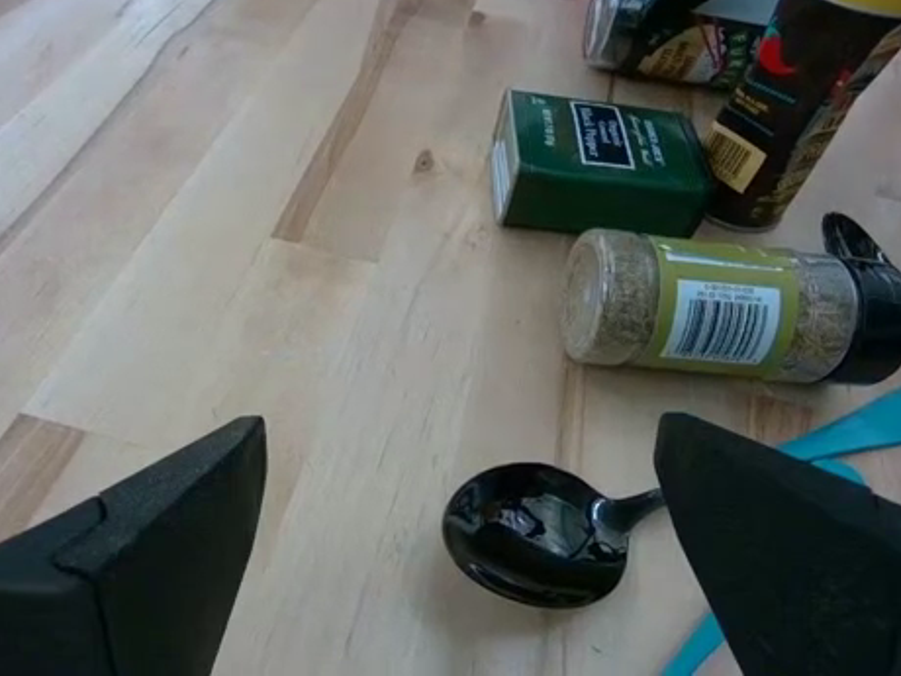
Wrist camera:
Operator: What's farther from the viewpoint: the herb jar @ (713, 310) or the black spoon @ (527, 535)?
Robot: herb jar
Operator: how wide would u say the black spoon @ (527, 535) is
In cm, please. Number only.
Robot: 3.8
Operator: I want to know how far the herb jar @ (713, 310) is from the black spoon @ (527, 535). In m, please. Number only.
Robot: 0.094
